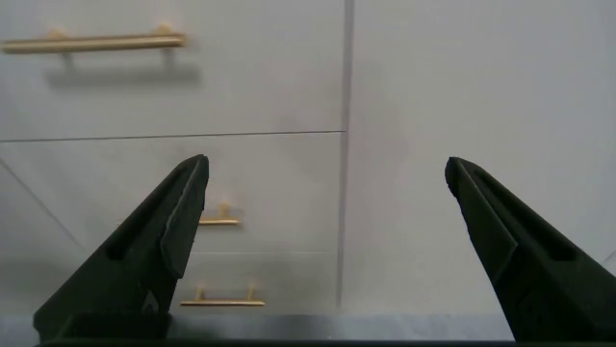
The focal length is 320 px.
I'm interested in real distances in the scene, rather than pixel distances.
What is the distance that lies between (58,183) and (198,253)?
0.232 m

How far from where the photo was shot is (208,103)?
333 millimetres

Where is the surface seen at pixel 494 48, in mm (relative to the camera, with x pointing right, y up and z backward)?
(179, 116, -297)

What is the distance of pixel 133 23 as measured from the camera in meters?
0.271

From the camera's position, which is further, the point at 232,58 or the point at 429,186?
the point at 429,186

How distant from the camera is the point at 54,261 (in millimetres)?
573

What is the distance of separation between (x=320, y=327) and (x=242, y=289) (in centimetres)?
20.2

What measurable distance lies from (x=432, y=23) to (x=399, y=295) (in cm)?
57.8

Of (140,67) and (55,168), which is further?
(55,168)

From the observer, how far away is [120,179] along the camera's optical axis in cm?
41.0

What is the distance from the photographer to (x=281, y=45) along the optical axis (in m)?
0.290

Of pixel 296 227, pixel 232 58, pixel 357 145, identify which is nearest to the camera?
pixel 232 58

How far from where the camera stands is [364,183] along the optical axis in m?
0.434

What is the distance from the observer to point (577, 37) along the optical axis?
29.1cm

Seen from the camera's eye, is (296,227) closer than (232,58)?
No

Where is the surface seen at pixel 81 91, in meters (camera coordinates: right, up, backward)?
(-0.227, 0.081, -0.315)

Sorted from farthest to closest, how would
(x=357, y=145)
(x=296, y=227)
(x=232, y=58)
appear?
1. (x=296, y=227)
2. (x=357, y=145)
3. (x=232, y=58)

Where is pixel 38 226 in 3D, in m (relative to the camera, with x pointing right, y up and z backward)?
(-0.419, -0.086, -0.487)

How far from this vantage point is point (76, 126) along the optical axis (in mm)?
347

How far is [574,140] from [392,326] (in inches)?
20.16

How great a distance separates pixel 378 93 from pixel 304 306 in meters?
0.547

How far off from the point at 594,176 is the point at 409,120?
0.313 m

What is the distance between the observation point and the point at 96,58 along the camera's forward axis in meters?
0.292
